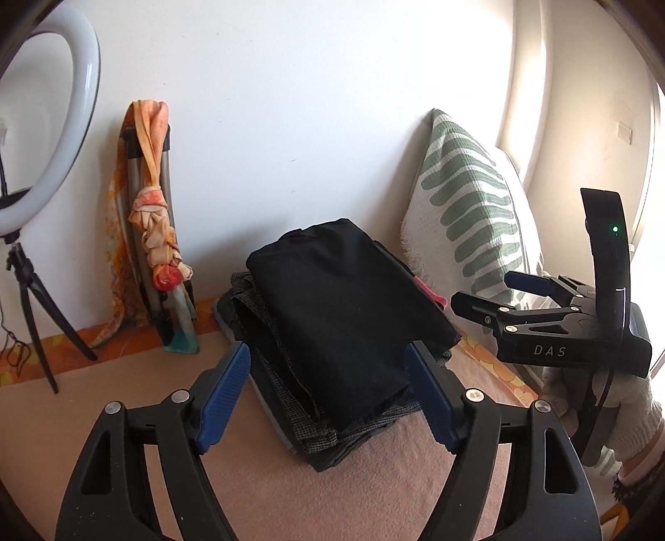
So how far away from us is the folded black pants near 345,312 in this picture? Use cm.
26.0 centimeters
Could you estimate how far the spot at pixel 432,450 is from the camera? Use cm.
24.6 centimeters
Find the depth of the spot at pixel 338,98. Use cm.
35.0 centimeters
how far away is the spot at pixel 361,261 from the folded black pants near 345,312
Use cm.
8.8 centimeters
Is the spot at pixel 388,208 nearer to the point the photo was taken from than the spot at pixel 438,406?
No
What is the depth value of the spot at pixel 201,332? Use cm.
34.4 centimeters
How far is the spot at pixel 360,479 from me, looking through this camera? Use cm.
21.2 centimeters
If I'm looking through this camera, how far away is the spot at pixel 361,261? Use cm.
32.3 centimeters
